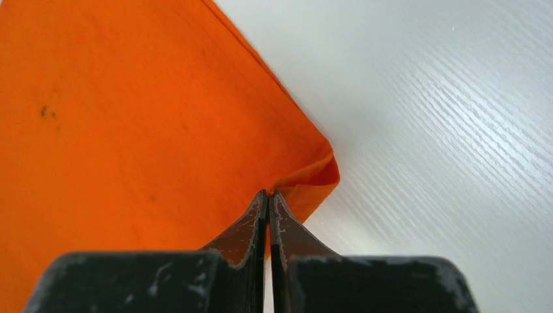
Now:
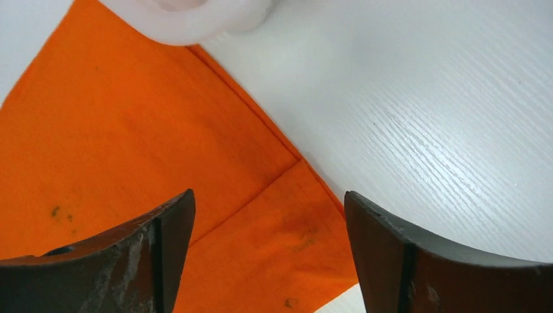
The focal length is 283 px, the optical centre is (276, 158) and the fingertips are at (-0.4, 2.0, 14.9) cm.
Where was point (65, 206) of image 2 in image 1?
[50, 105]
